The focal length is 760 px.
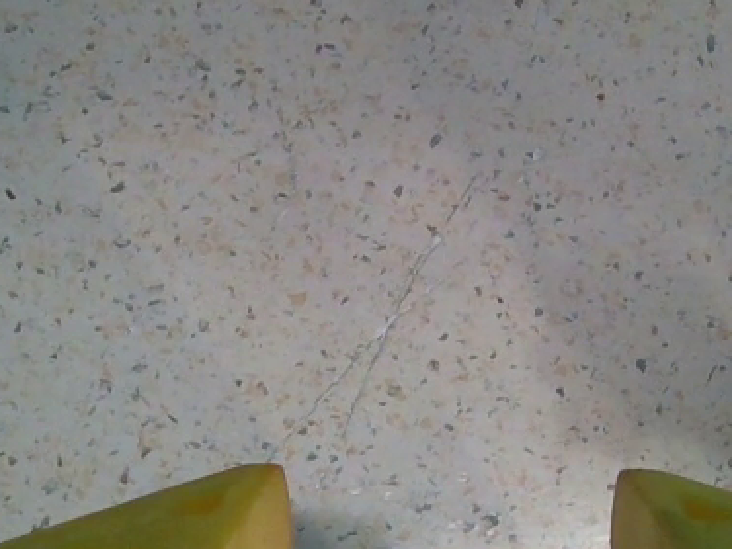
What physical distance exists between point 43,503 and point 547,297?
15.7cm

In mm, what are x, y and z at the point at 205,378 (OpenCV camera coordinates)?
(-46, 30, 227)

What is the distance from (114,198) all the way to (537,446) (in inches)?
5.75

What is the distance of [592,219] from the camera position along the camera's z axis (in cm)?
23.1

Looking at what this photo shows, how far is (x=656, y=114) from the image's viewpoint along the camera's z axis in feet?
0.754

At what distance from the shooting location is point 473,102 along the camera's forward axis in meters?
0.225

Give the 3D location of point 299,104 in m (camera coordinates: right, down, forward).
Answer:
(-0.019, -0.049, 0.221)

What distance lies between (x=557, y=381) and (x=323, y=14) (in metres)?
0.132

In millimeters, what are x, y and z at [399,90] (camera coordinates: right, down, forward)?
(10, -55, 223)

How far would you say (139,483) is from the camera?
0.747 feet

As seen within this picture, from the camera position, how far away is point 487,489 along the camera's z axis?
0.776 feet

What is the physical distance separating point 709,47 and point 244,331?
6.66 inches

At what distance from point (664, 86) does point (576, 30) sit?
3.4cm

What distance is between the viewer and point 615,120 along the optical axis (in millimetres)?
229

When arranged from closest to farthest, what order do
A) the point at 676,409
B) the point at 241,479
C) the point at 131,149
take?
the point at 241,479, the point at 131,149, the point at 676,409

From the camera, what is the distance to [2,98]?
21.5 centimetres

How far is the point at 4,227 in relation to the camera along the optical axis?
218 mm

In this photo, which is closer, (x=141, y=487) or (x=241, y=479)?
(x=241, y=479)

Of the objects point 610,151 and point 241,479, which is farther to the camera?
point 610,151

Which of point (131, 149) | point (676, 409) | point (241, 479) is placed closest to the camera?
point (241, 479)

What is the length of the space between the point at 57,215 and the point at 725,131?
0.203 metres

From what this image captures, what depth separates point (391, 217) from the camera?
8.92 inches
